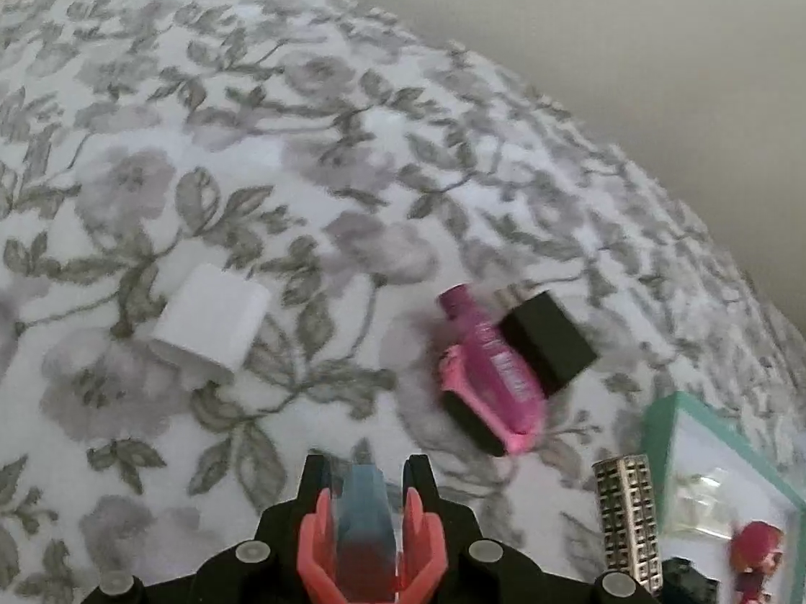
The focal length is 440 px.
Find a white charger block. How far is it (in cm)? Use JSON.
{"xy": [209, 322], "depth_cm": 18.9}
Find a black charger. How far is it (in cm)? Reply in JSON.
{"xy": [550, 335], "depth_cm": 22.6}
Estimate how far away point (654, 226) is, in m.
0.359
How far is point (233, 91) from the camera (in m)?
0.278
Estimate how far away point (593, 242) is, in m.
0.310
